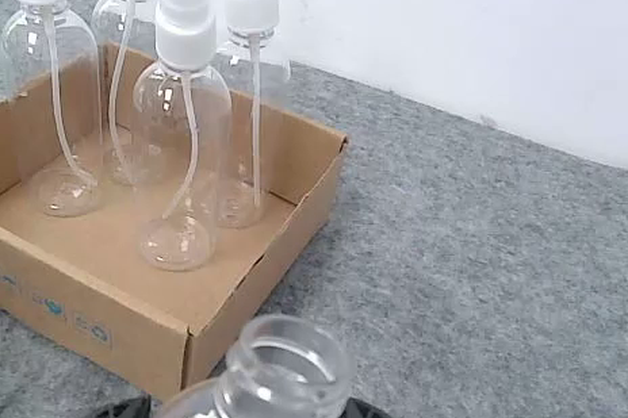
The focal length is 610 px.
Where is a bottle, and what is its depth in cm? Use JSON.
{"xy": [48, 45], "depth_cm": 26.4}
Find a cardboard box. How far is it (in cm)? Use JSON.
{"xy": [72, 277], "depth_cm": 22.5}
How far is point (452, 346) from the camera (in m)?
0.29
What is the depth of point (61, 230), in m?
0.31
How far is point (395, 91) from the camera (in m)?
0.46
